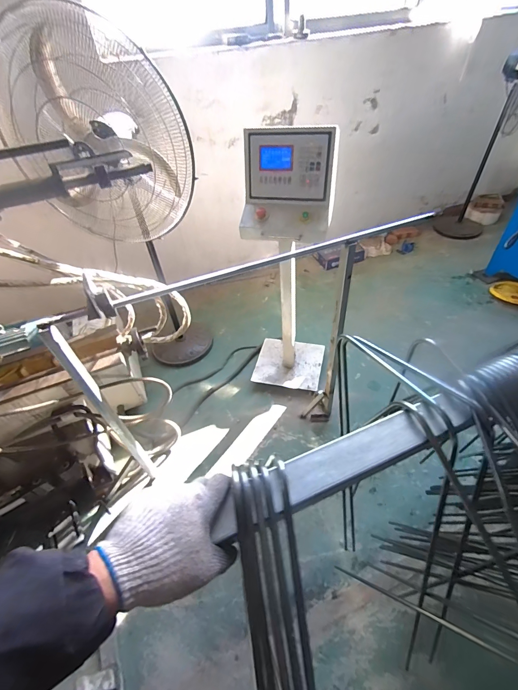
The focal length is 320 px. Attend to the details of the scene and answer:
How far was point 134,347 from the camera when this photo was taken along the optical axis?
1.45 metres

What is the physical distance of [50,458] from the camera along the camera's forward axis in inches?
59.33

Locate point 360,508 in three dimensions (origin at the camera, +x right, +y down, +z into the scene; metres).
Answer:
(0.459, 0.742, 1.418)

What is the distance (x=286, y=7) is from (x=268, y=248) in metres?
1.39

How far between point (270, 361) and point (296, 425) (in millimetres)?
432

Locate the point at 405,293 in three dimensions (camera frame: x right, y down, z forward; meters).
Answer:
(1.128, -0.387, 2.466)

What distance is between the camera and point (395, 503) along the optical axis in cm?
139.1

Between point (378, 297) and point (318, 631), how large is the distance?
2185mm

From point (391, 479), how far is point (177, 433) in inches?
42.92

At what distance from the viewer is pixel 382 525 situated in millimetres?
1345

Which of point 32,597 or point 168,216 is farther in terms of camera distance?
point 168,216

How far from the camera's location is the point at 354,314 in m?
2.69

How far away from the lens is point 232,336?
7.651ft

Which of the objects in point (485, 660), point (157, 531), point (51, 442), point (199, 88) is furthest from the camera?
point (199, 88)

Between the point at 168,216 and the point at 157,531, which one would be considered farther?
the point at 168,216

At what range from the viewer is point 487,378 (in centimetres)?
50.0

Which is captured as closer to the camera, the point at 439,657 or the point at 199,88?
the point at 439,657

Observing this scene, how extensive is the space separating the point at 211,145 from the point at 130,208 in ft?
3.17

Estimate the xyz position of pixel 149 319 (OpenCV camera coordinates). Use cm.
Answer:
(-59.0, -13.1, 175.5)

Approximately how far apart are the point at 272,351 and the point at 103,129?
136.7cm

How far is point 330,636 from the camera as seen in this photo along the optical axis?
3.690ft

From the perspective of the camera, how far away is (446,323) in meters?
2.25

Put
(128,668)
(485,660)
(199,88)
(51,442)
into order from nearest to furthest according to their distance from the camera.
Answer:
(485,660), (128,668), (51,442), (199,88)
